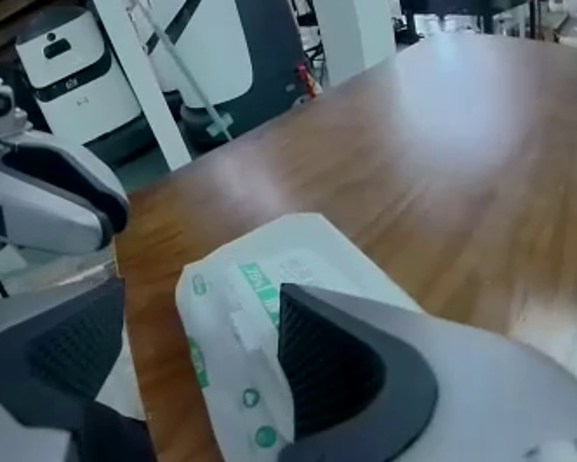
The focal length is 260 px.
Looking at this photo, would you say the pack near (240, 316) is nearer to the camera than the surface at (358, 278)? Yes
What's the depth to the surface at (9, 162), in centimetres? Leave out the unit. 9.7
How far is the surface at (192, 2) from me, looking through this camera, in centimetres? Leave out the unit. 81.8
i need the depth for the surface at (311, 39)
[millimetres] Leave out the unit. 2292
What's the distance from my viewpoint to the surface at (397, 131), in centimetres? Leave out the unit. 34.9
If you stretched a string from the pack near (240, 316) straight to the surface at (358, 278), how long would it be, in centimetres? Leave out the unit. 7.4
